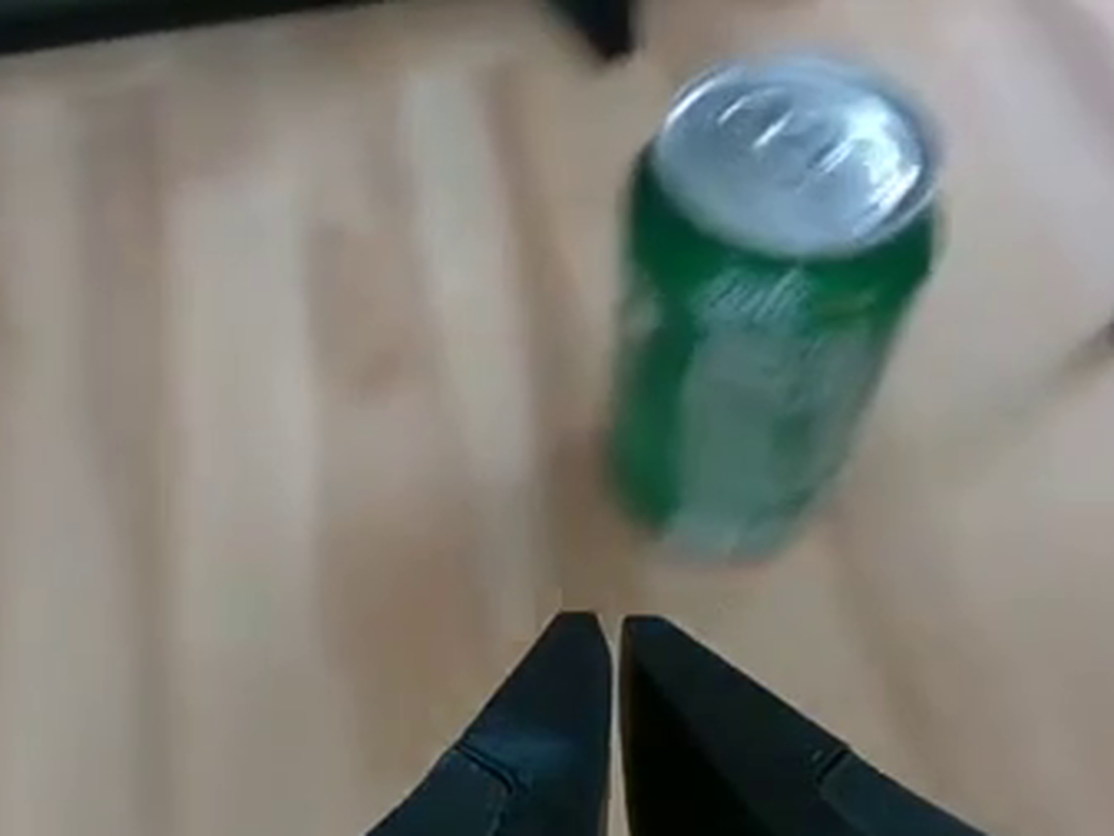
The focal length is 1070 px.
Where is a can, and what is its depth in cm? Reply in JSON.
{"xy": [781, 203], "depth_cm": 19.9}
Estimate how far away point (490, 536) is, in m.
0.304
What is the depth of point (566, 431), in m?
0.321
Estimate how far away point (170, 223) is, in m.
0.367
